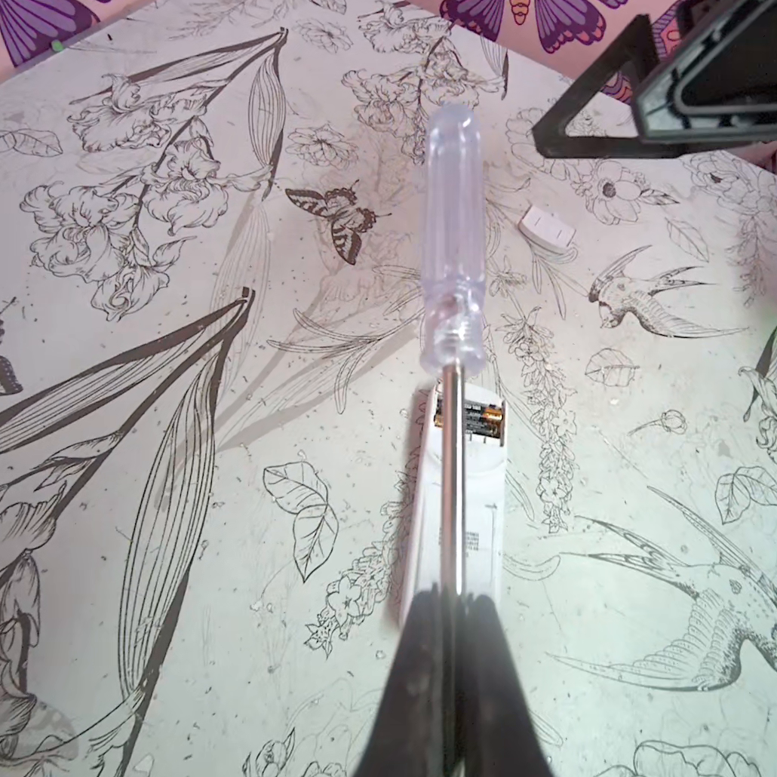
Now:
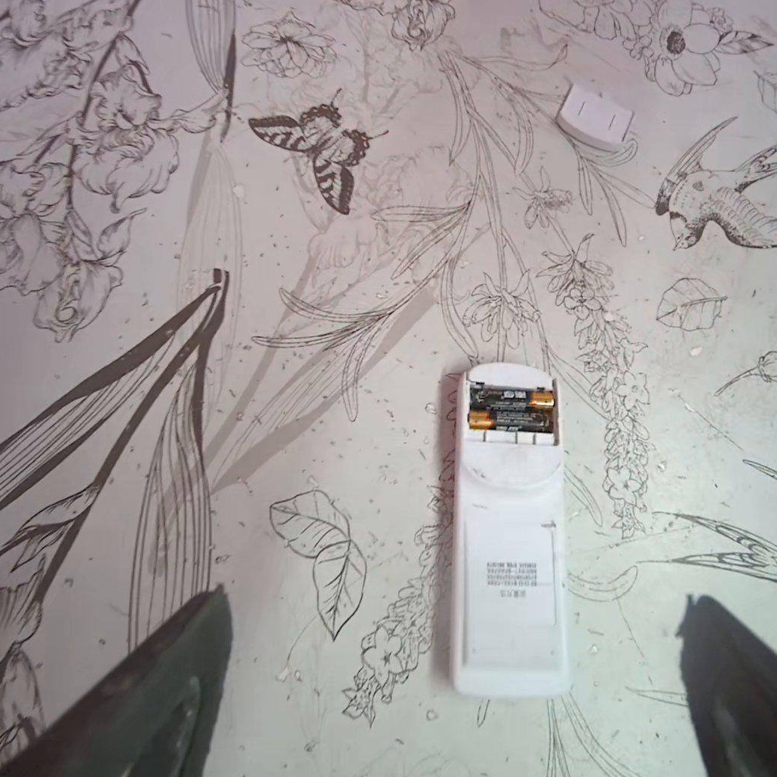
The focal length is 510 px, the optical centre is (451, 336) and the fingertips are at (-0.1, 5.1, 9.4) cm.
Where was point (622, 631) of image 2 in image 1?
[545, 606]
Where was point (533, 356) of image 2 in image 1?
[488, 386]
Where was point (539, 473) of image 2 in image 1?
[487, 465]
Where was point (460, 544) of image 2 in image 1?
[418, 515]
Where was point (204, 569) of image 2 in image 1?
[201, 510]
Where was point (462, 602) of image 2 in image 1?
[415, 560]
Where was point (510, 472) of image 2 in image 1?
[464, 460]
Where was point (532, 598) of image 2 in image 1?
[474, 559]
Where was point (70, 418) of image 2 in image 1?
[108, 378]
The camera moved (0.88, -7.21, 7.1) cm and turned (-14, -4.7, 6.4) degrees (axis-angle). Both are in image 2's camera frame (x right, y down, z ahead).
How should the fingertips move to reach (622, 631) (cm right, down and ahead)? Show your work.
Match in image 1: (545, 606)
Lens distortion: small
Without the rotation = (545, 606) rotated by (14, 4.7, -6.4) degrees = (600, 453)
Parallax in y = 453 − 631 = -178 px
Pixels from centre = 453 − 336 = 117 px
Depth = (focal length × move down − pixels from centre × move ahead) / parallax = (510 × (-7.21) − 117 × 7.1) / (-178) = (-3677.1 − 830.7) / (-178) = -4507.8 / (-178) = 25.3 cm
Right of the camera ≈ 8.6 cm
Down from the camera ≈ 13.7 cm
Offset = (right, down, depth) − fingertips = (8.6, 13.7, 25.3) − (-0.1, 5.1, 9.4) = (8.7, 8.6, 15.9) cm
Is that point where the fingertips would close? no
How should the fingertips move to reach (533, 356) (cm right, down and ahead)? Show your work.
Match in image 1: (488, 386)
Lens distortion: small
Without the rotation = (488, 386) rotated by (14, 4.7, -6.4) degrees = (529, 254)
Parallax in y = 254 − 356 = -102 px
Pixels from centre = 254 − 336 = -82 px
Depth = (focal length × move down − pixels from centre × move ahead) / parallax = (510 × (-7.21) − (-82) × 7.1) / (-102) = (-3677.1 − (-582.2)) / (-102) = -3094.9 / (-102) = 30.3 cm
Right of the camera = (x − centre x) × depth / focal length = (533 − 451) × 30.3 / 510 = 4.9 cm
Down from the camera = (y − centre y) × depth / focal length = (356 − 336) × 30.3 / 510 = 1.2 cm
Offset = (right, down, depth) − fingertips = (4.9, 1.2, 30.3) − (-0.1, 5.1, 9.4) = (5.0, -3.9, 20.9) cm
Is that point where the fingertips would close? no
